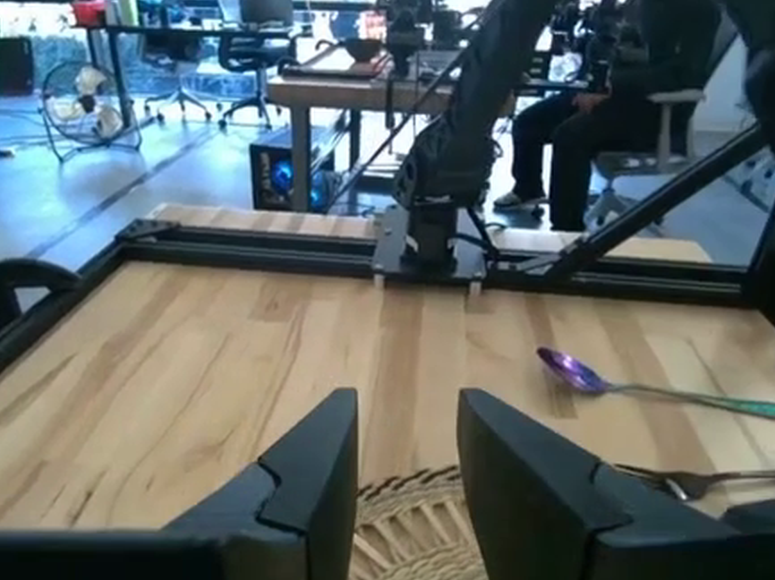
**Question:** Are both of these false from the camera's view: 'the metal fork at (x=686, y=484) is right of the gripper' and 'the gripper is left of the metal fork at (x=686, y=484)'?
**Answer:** no

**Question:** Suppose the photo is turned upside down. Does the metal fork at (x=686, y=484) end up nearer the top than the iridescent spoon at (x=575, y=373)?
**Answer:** yes

